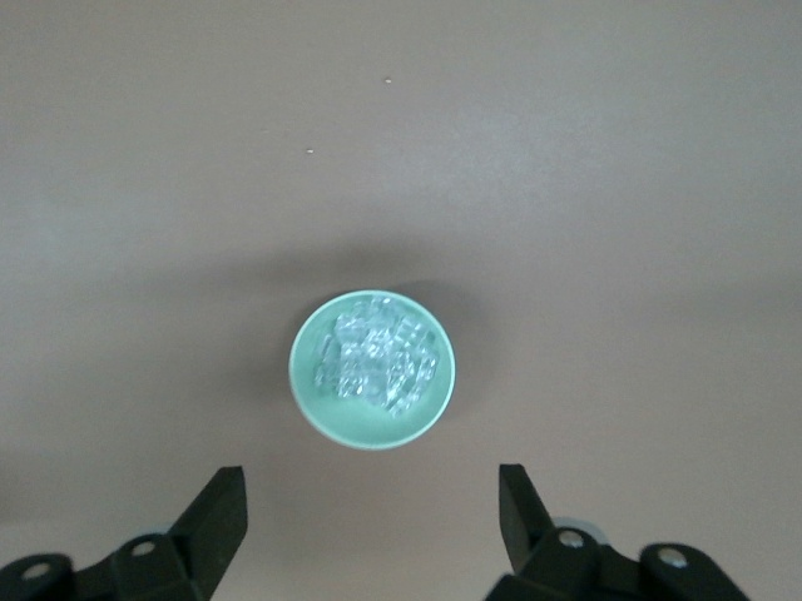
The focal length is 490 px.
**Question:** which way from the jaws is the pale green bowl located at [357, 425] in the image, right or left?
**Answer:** left

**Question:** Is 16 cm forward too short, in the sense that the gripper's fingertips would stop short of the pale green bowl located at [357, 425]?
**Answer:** yes

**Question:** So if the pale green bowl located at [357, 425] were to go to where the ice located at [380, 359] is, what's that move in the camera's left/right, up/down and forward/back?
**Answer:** right by 2.0 cm / up by 5.8 cm / back by 0.3 cm

